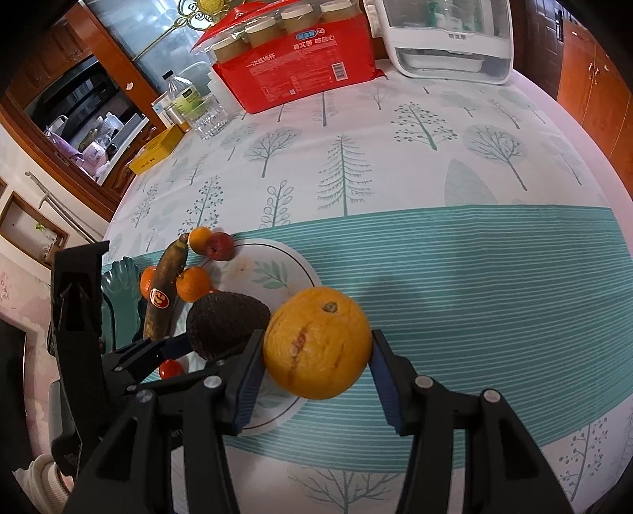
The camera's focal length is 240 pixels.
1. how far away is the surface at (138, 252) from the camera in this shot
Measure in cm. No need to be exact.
About 35 centimeters.
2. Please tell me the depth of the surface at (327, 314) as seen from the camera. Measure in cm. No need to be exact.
About 10 centimeters.
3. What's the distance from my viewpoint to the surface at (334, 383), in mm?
About 97 millimeters.
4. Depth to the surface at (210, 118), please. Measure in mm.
About 416 millimeters.
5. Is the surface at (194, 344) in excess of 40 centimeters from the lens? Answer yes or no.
No.
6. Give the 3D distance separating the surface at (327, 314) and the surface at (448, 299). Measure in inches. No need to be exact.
About 5 inches.
